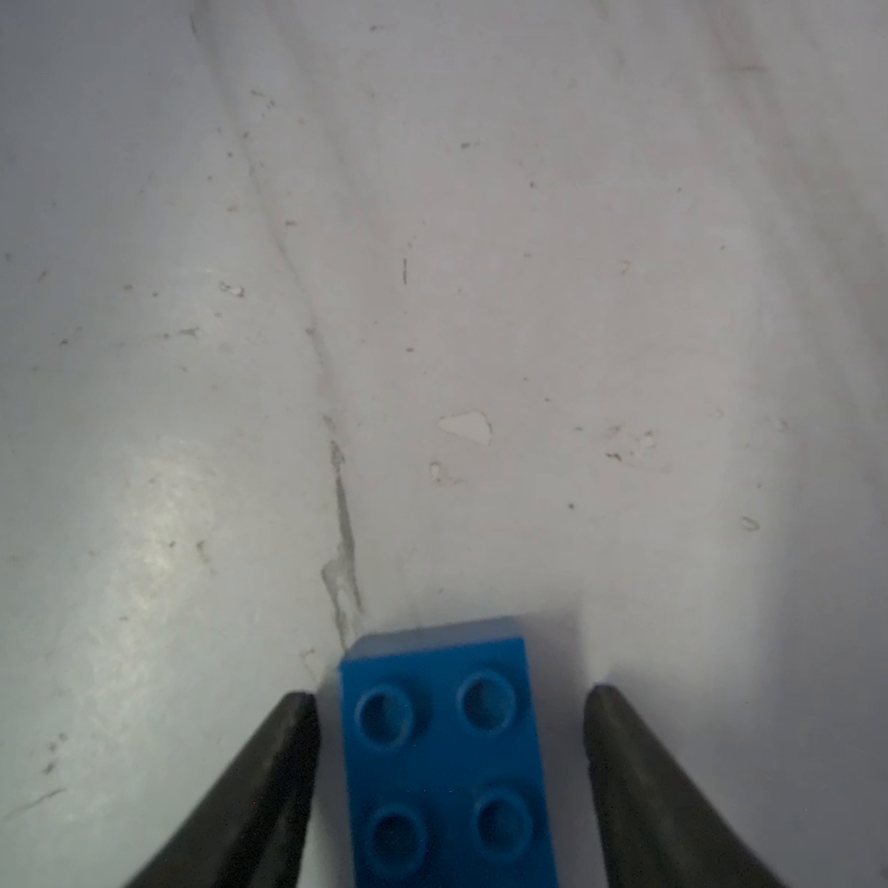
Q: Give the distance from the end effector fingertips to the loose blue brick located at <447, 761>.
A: Distance is 1.3 centimetres.
